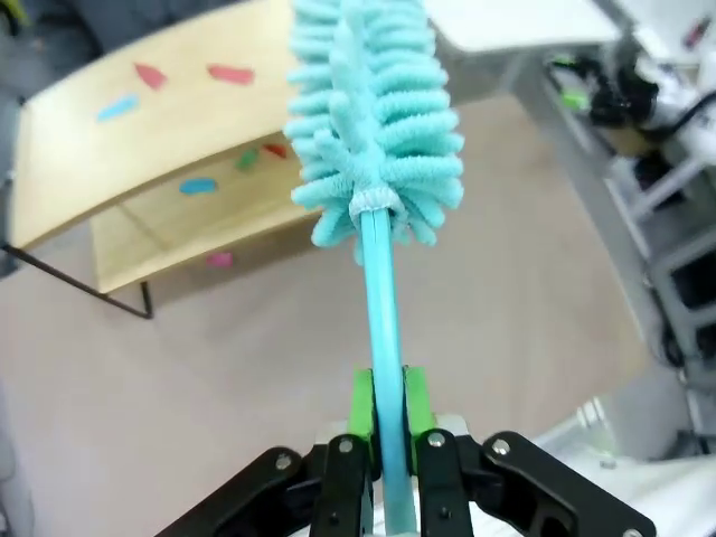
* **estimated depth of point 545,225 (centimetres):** 69.1
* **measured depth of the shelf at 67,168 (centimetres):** 31.0
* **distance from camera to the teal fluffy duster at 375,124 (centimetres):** 12.8
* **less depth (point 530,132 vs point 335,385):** point 335,385
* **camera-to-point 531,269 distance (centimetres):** 66.5
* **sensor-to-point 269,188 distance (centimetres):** 50.7
